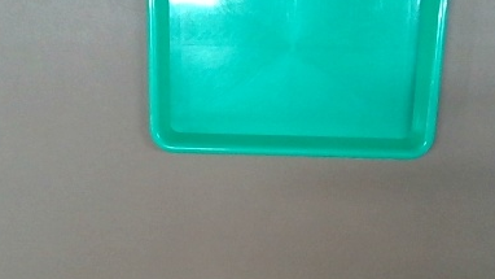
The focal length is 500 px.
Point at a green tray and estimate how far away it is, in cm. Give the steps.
Pixel: (298, 40)
Edges: (149, 41), (442, 45)
Apparent size = sqrt((442 - 149)**2 + (45 - 41)**2) = 293 px
Real size ~ 33.4 cm
Depth = focal length * real size / apparent size = 500 * 33.4 / 293 = 57.0 cm
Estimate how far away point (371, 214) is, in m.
0.642
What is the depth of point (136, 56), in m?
0.604
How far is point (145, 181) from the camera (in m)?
0.641
